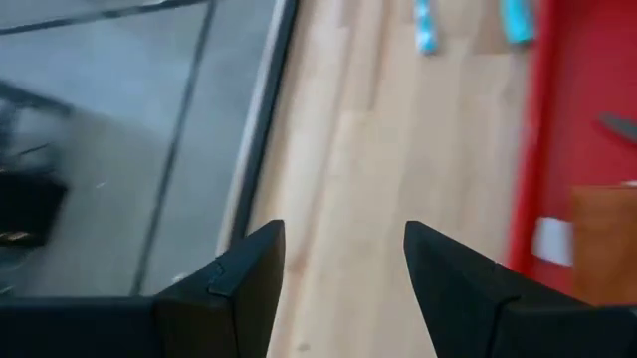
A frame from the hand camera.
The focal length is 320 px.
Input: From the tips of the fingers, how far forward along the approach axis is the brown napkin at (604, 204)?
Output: Approximately 137 millimeters
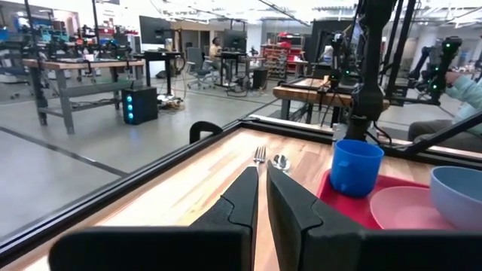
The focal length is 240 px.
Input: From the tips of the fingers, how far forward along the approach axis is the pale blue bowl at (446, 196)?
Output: Approximately 203 millimeters
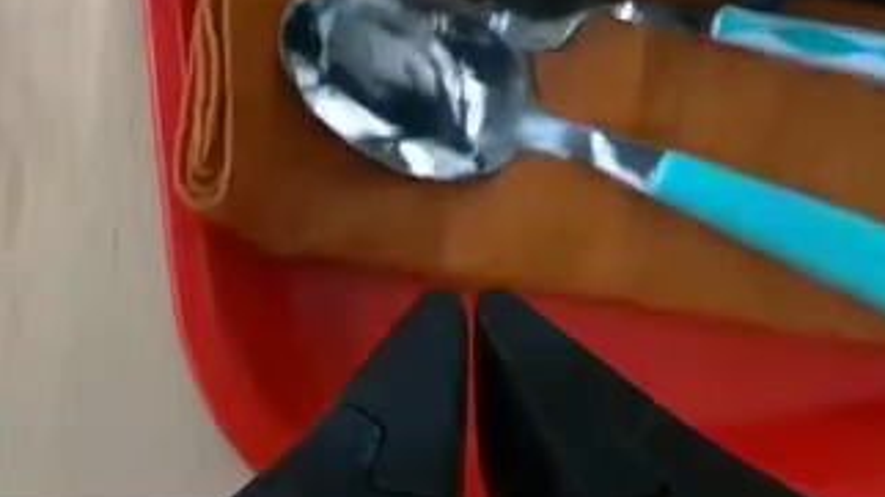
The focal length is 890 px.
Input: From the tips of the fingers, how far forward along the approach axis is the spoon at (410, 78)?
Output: Approximately 92 millimeters
